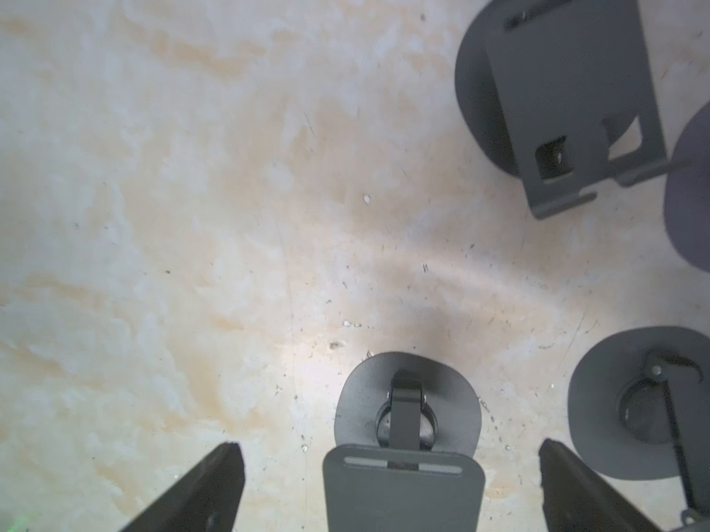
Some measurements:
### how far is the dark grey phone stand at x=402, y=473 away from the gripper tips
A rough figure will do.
2 centimeters.

